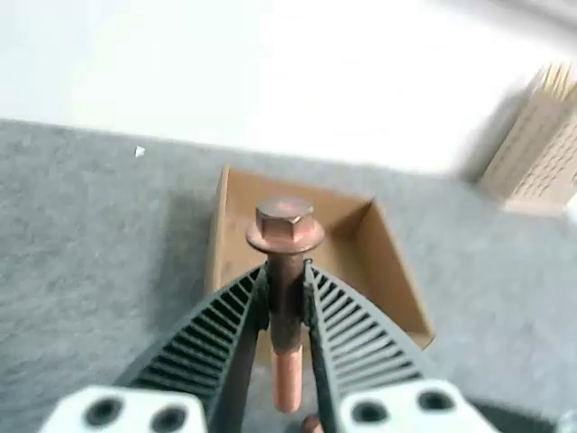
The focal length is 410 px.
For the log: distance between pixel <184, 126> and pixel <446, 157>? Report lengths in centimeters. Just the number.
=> 38.5
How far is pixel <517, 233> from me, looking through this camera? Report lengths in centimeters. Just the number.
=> 54.7
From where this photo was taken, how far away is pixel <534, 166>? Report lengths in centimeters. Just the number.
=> 55.9
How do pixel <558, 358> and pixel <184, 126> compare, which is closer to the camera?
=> pixel <558, 358>
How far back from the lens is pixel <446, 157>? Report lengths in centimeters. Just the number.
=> 61.0
